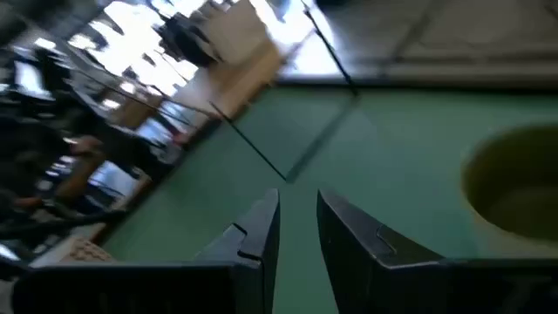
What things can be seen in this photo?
Two black gripper jaws, a green surface, a round open container, thin dark cable-like lines, and a blurry background with a wooden surface and clutter.
Does the olive-inside mug seen at (x=513, y=183) appear closer to the camera than the surface at (x=496, y=244) in this picture?
no
How far is the surface at (x=113, y=242) from where the picture was taken? [inches]
27.3
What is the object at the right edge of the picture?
It is a round, open-topped container, like a cup or bowl, with an olive-coloured inside.
The surface at (x=374, y=283) nearer to the lens than the surface at (x=157, y=197)?
yes
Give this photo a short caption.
Tilted robot gripper view of a cluttered workspace
